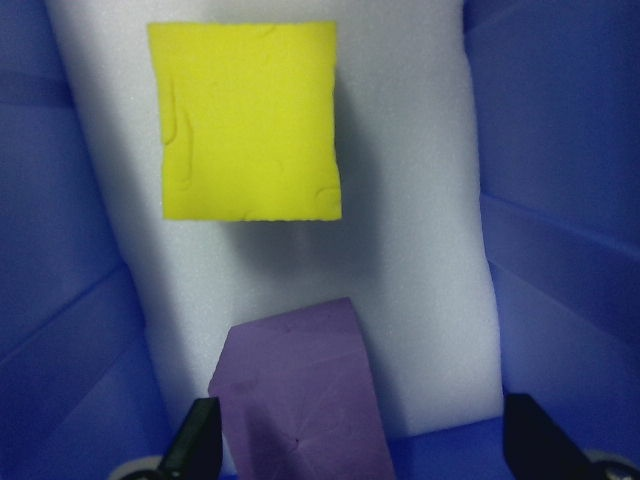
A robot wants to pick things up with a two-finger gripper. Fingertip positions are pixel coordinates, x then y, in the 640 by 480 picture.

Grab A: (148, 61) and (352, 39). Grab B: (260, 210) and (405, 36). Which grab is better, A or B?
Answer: A

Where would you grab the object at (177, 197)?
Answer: [[152, 131], [358, 124]]

